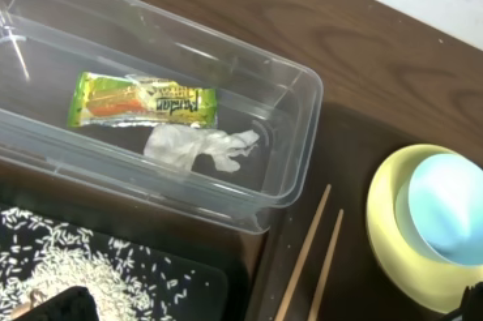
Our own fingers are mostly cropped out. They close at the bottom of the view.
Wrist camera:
Estimate the left/right move needed to align the gripper with the yellow-green snack wrapper. Use cm. Just the number. Use signs: + is right.
=> -13.8
Could you work out how far sideways the hand has to go to line up with the white napkin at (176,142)? Use cm. Just the number. Use signs: + is right.
=> -9.2
if the hand moves 75 cm straight ahead, does it still fall short of the yellow-green snack wrapper
Reply YES or NO.
=> NO.
Along the gripper's axis, how far is the white napkin ahead of the jaws? Use cm. Just the number.
=> 28.5
